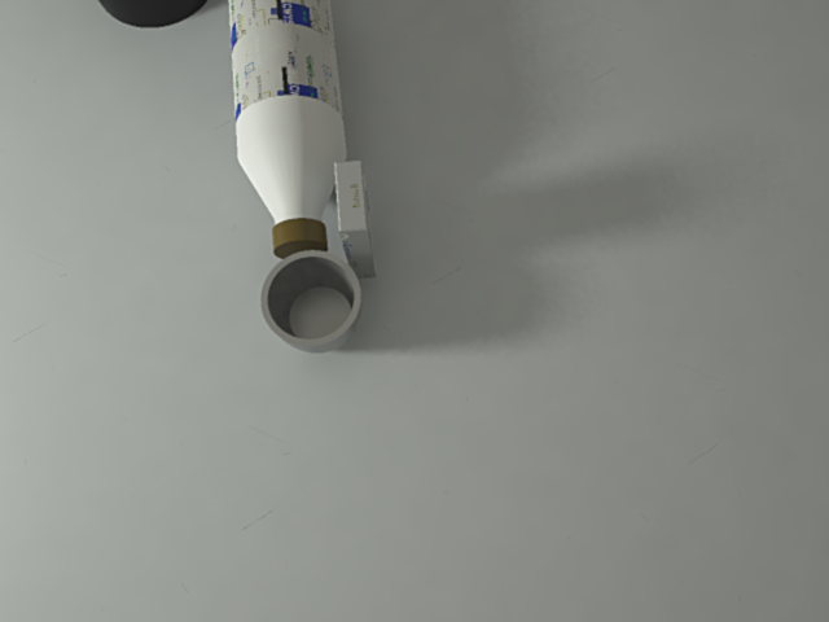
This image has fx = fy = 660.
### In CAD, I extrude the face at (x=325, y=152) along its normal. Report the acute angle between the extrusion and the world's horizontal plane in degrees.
34 degrees

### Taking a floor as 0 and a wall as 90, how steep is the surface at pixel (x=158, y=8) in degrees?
86 degrees

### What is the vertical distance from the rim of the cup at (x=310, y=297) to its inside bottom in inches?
1.4 inches

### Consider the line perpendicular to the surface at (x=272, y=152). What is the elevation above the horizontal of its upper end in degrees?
60 degrees

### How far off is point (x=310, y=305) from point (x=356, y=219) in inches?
3.0 inches

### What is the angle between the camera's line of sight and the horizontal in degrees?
74 degrees

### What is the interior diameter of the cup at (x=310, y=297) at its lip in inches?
1.8 inches

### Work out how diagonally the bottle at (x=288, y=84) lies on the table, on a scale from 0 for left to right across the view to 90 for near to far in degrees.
83 degrees

